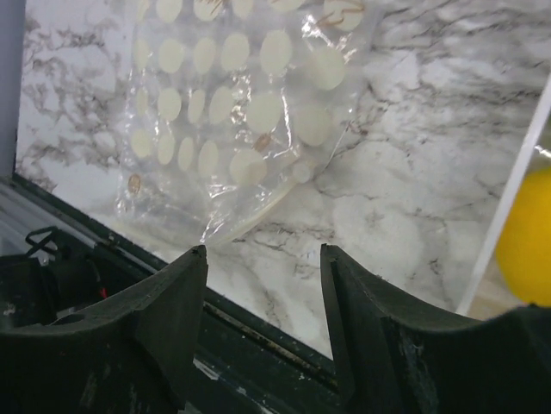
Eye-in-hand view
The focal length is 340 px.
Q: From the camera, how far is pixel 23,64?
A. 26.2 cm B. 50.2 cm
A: B
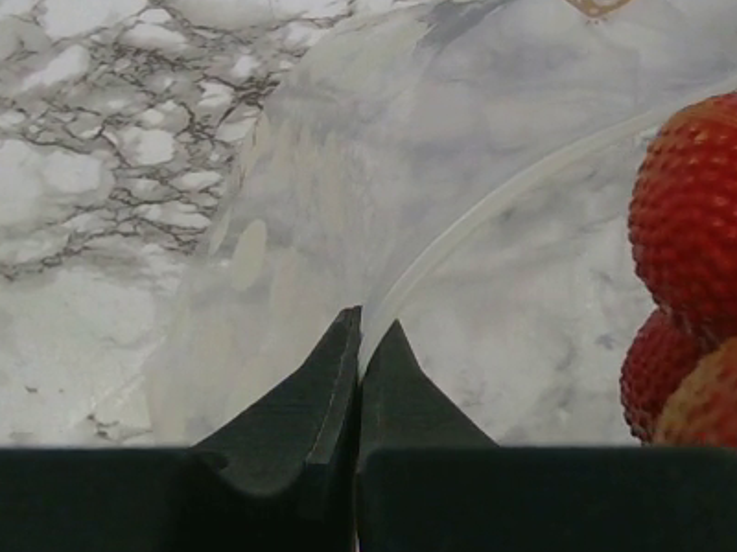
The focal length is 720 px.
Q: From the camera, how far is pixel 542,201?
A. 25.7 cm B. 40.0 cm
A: B
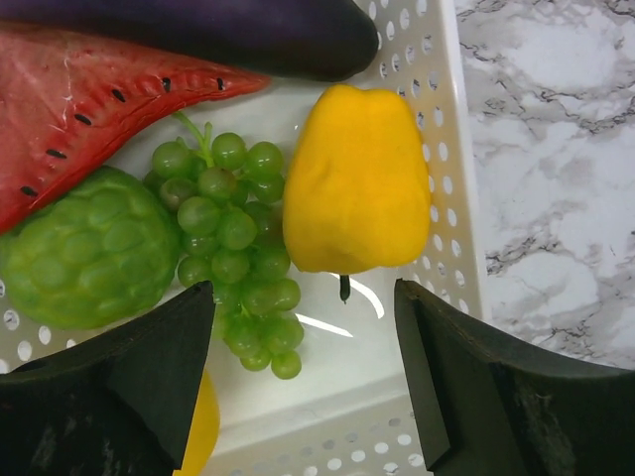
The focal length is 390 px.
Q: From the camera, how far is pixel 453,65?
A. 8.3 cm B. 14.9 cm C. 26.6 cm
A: B
